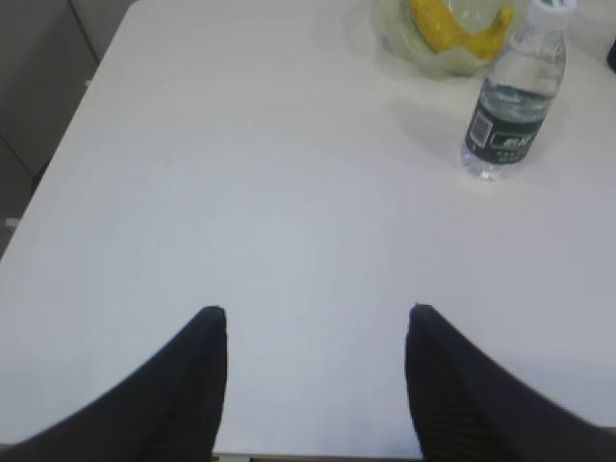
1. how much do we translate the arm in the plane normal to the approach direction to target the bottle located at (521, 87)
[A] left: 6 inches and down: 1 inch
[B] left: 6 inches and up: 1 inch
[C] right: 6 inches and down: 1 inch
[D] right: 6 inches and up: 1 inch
[D] right: 6 inches and up: 1 inch
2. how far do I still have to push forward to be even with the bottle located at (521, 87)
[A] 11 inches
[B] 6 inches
[A] 11 inches
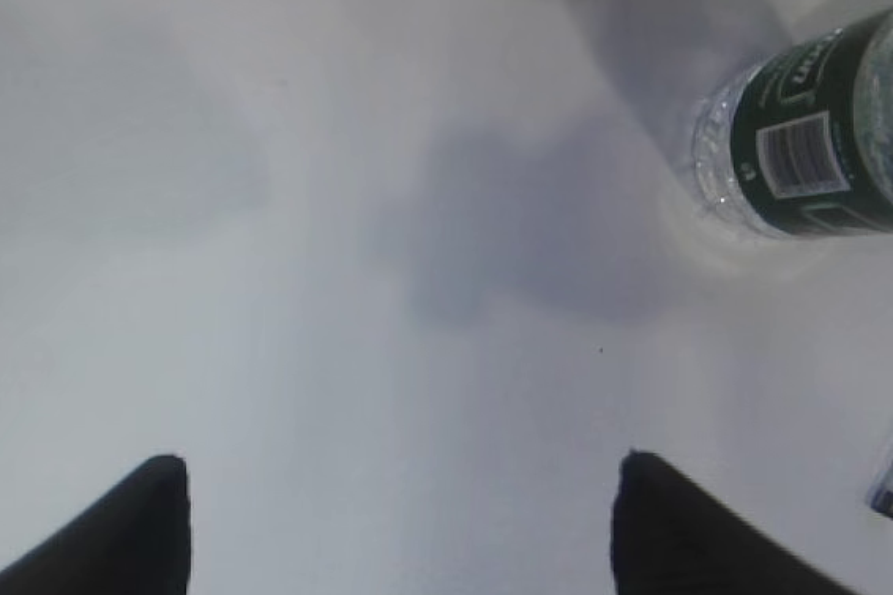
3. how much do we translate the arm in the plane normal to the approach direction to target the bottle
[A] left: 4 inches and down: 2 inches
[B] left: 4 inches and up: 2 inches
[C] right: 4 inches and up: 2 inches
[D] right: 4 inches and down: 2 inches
[C] right: 4 inches and up: 2 inches
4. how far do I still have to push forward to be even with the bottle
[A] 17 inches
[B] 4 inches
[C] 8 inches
[B] 4 inches
